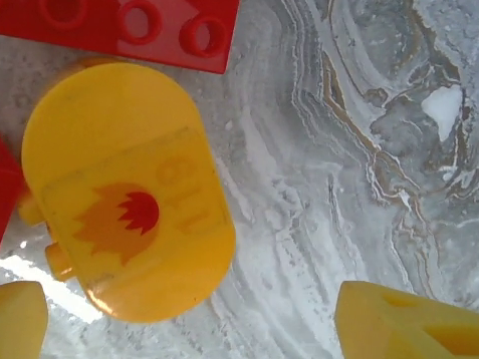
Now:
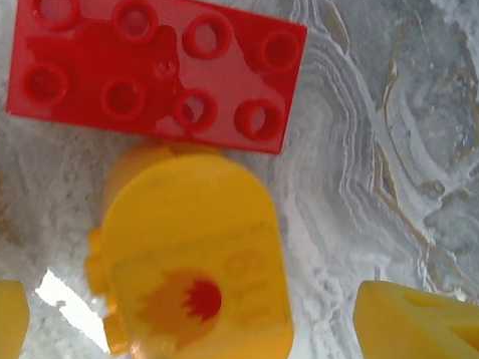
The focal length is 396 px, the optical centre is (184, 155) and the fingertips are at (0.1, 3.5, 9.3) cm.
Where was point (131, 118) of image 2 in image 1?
[73, 27]
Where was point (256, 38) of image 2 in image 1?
out of view
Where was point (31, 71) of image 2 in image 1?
out of view
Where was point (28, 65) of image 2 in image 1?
out of view
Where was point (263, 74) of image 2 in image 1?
out of view
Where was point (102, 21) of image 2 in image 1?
out of view
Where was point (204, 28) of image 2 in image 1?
out of view
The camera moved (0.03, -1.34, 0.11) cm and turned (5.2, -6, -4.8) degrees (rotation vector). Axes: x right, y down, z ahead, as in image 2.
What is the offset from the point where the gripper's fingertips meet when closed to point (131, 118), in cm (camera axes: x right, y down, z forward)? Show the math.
Same point in image 1: (73, 27)
Lens distortion: small
With the camera's turn undone = (73, 27) rotated by (-5.2, 6, 4.8) degrees = (128, 61)
Parallax in y = 61 − 118 = -57 px
Pixels from centre = 61 − 155 = -94 px
Depth = (focal length × move down − pixels from centre × move ahead) / parallax = (396 × (-1.34) − (-94) × 0.11) / (-57) = (-530.64 − (-10.34)) / (-57) = -520.3 / (-57) = 9.1 cm
Right of the camera = (x − centre x) × depth / focal length = (131 − 184) × 9.1 / 396 = -1.2 cm
Down from the camera = (y − centre y) × depth / focal length = (118 − 155) × 9.1 / 396 = -0.9 cm
From the fingertips = (right, down, depth) − fingertips = (-1.2, -0.9, 9.1) − (0.1, 3.5, 9.3) = (-1.3, -4.4, -0.2) cm
Would closing now pinch that exact spot? no
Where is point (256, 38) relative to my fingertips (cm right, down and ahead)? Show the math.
Same point in image 1: out of view, so can't triangulate
Estimated depth ≈ 8.8 cm
Right of the camera = (x − centre x) × depth / focal length = (256 − 184) × 8.8 / 396 = 1.6 cm
Down from the camera = (y − centre y) × depth / focal length = (38 − 155) × 8.8 / 396 = -2.6 cm
From the fingertips = (right, down, depth) − fingertips = (1.6, -2.6, 8.8) − (0.1, 3.5, 9.3) = (1.5, -6.1, -0.5) cm
Would closing now pinch that exact spot? no
